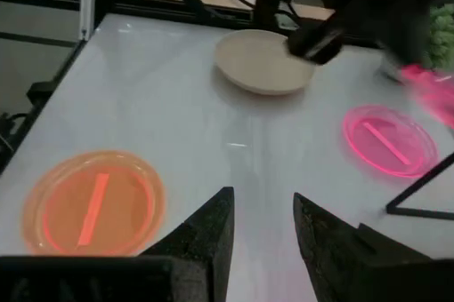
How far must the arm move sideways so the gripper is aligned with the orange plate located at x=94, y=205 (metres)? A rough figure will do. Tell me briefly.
Close to 0.18 m to the left.

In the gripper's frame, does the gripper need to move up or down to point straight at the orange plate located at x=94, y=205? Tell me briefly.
Move down.

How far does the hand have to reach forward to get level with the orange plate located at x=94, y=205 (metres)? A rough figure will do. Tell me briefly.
Looks like 0.21 m.

